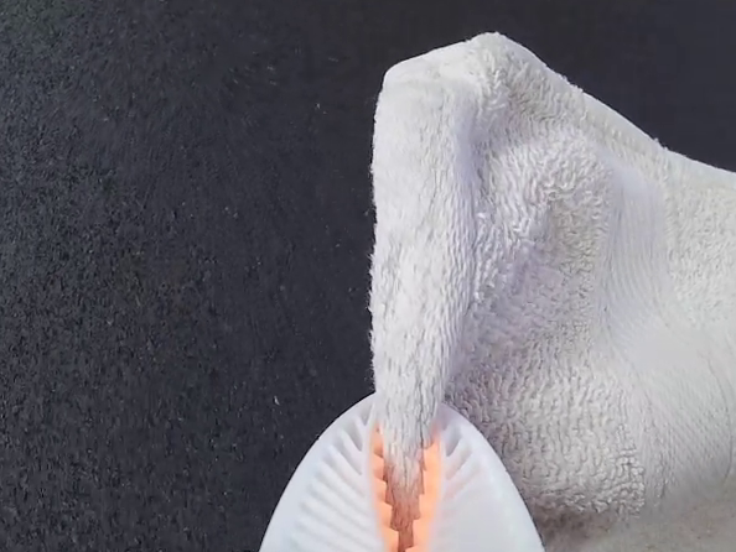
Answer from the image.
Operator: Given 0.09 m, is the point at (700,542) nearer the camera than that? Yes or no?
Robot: no
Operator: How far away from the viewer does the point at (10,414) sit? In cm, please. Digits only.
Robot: 17
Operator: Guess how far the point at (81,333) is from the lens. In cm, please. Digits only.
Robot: 17
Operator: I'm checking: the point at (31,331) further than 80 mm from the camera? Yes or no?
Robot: yes
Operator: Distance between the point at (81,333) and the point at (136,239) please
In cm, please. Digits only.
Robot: 3
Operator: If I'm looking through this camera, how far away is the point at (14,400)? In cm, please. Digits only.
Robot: 17
